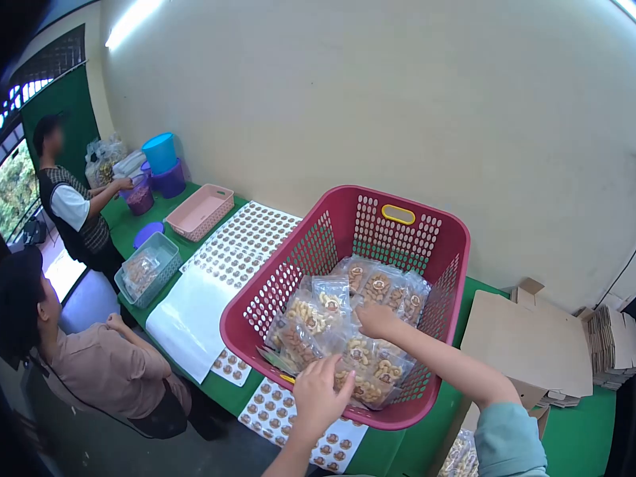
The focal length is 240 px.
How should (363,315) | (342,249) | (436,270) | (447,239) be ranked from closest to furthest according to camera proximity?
(363,315) → (447,239) → (436,270) → (342,249)

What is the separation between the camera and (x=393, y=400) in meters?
0.47

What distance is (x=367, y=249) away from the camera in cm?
83.0

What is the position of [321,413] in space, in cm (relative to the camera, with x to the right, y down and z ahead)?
(-0.2, 24.4, 27.6)

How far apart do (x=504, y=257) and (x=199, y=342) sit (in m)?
1.11

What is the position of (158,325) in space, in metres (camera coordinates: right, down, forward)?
(-0.603, 0.310, 0.719)

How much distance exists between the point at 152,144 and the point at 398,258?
1441 mm

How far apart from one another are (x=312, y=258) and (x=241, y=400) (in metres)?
0.48

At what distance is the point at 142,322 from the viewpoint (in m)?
0.74

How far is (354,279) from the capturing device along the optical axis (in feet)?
2.39

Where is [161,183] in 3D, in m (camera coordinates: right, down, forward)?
(-1.026, -0.353, 1.313)

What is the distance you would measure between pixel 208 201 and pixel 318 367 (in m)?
1.14

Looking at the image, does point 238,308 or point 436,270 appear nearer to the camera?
point 238,308

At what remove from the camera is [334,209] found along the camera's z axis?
0.74m

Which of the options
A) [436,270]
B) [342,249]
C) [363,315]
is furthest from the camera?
[342,249]

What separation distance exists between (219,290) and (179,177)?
945 mm

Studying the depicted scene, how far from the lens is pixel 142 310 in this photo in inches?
30.39

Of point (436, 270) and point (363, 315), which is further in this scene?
point (436, 270)

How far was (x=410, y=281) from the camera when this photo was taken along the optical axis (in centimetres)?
70.5

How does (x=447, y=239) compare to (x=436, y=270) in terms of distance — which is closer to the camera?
(x=447, y=239)

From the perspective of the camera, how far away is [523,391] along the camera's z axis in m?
0.44

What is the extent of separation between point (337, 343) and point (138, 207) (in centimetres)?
143.3

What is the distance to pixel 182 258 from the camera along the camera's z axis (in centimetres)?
95.1
